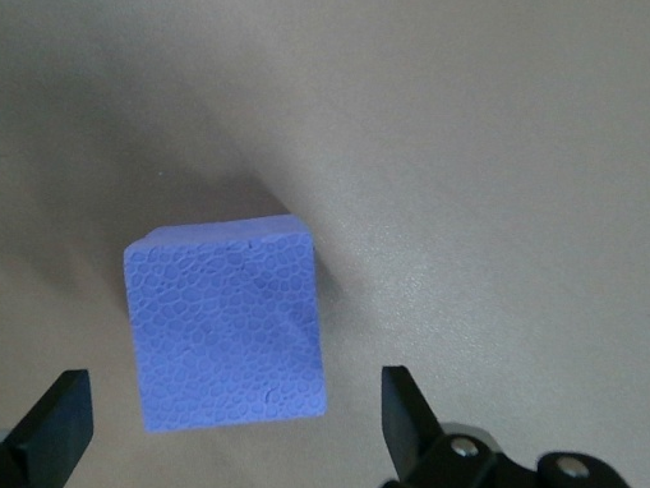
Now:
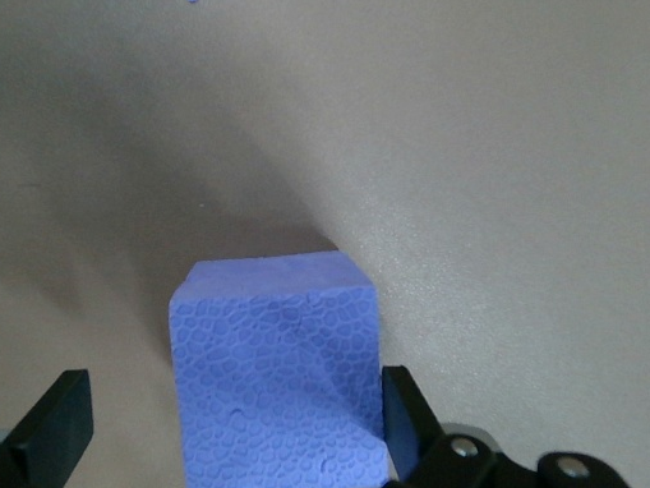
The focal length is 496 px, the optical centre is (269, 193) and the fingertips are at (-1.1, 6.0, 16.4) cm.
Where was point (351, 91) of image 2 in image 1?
[299, 66]
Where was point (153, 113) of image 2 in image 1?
[114, 86]
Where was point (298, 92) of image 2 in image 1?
[249, 67]
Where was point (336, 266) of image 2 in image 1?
[282, 223]
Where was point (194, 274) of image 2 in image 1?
[154, 233]
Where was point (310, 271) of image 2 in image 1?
[258, 226]
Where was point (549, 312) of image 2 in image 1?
[485, 271]
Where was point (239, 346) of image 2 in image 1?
[188, 289]
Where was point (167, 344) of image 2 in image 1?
[124, 291]
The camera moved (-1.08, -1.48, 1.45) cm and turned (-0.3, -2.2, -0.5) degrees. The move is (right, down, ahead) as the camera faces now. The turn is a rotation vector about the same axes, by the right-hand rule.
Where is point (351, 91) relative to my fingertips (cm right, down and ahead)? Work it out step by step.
Same point in image 1: (299, 66)
Lens distortion: small
Corrected for the turn = (299, 66) rotated by (0.3, 2.2, 0.5) degrees = (319, 63)
Disparity in x = 319 − 351 = -32 px
Pixels from centre = 319 − 269 = 50 px
Depth = (focal length × move right − pixels from centre × move ahead) / disparity = (496 × (-1.08) − 50 × 1.45) / (-32) = (-535.68 − 72.5) / (-32) = -608.18 / (-32) = 19.0 cm
Right of the camera = (x − centre x) × depth / focal length = (351 − 269) × 19.0 / 496 = 3.1 cm
Down from the camera = (y − centre y) × depth / focal length = (91 − 193) × 19.0 / 496 = -3.9 cm
From the fingertips = (right, down, depth) − fingertips = (3.1, -3.9, 19.0) − (-1.1, 6.0, 16.4) = (4.2, -9.9, 2.6) cm
If I closed now, would that point be between the fingertips? no
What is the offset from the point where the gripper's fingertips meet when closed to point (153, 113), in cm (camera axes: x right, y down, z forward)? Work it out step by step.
Same point in image 1: (114, 86)
Lens distortion: small
Corrected for the turn = (114, 86) rotated by (0.3, 2.2, 0.5) degrees = (135, 83)
Disparity in y = 83 − 113 = -30 px
Pixels from centre = 83 − 193 = -110 px
Depth = (focal length × move down − pixels from centre × move ahead) / disparity = (496 × (-1.48) − (-110) × 1.45) / (-30) = (-734.08 − (-159.5)) / (-30) = -574.58 / (-30) = 19.2 cm
Right of the camera = (x − centre x) × depth / focal length = (153 − 269) × 19.2 / 496 = -4.5 cm
Down from the camera = (y − centre y) × depth / focal length = (113 − 193) × 19.2 / 496 = -3.1 cm
From the fingertips = (right, down, depth) − fingertips = (-4.5, -3.1, 19.2) − (-1.1, 6.0, 16.4) = (-3.4, -9.1, 2.8) cm
If I closed now, would that point be between the fingertips? no
